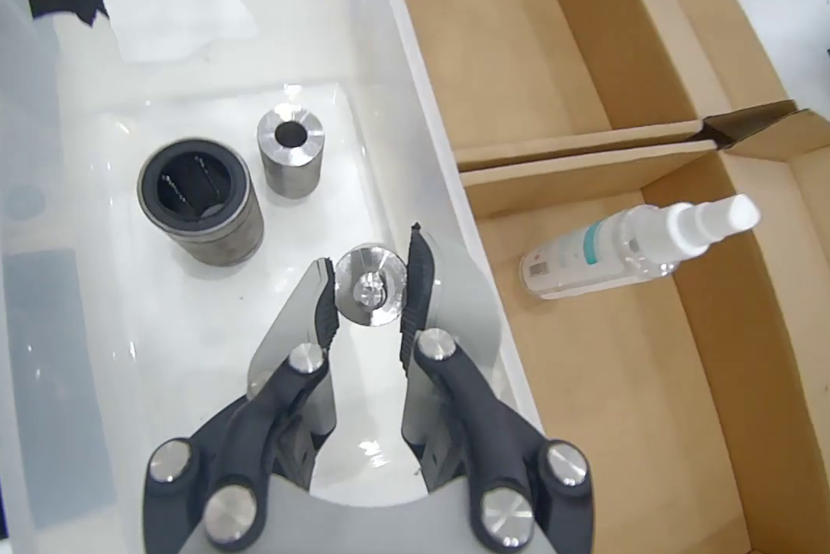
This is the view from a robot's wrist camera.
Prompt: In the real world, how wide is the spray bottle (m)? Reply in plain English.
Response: 0.038 meters, roughly.

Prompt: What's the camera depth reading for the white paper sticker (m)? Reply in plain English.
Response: That's 0.196 meters.

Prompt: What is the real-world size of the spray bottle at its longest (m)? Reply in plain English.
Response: 0.137 meters, roughly.

